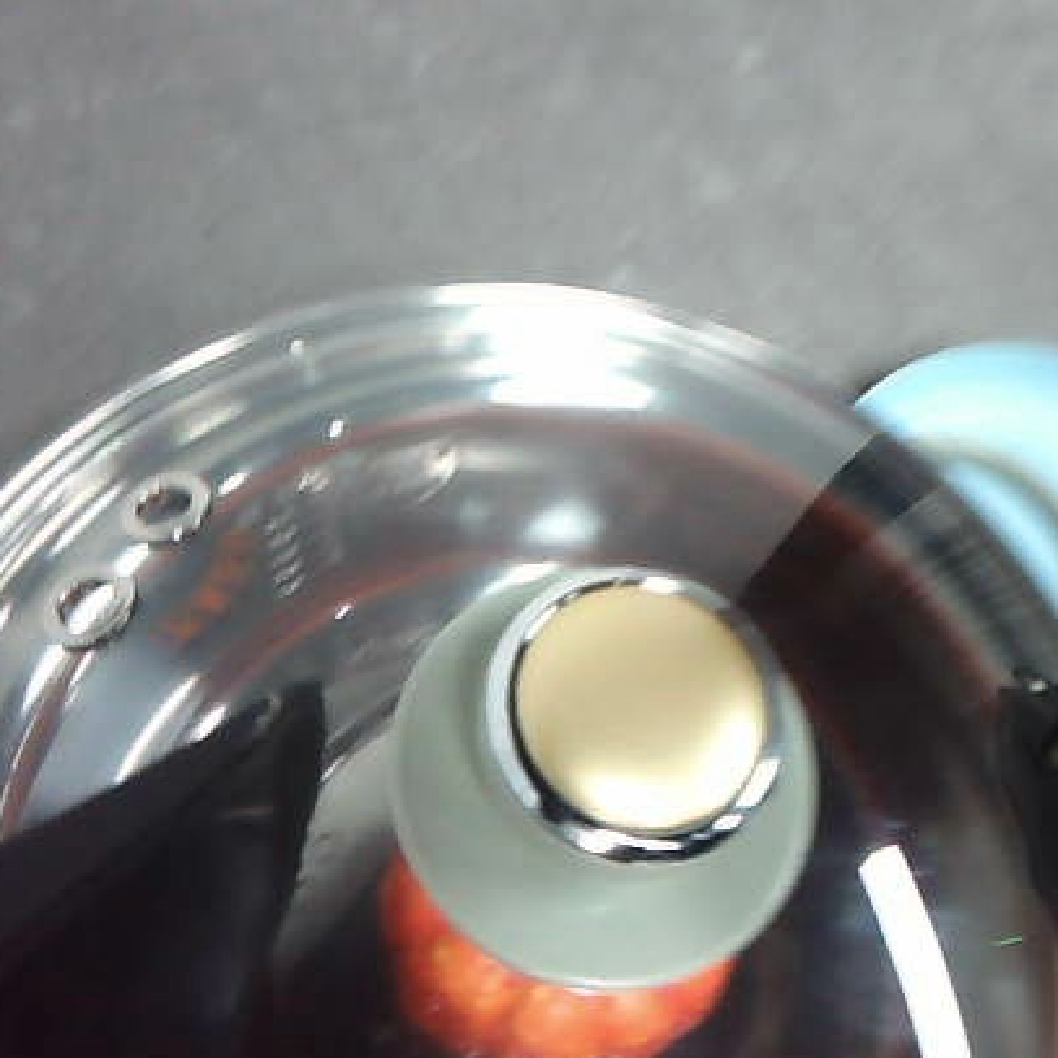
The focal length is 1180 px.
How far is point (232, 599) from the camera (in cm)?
27.2
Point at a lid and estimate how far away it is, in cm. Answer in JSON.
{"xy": [604, 890], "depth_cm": 18.7}
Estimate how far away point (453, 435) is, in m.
0.286
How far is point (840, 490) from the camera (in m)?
0.293
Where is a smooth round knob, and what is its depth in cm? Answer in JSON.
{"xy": [638, 682], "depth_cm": 18.1}
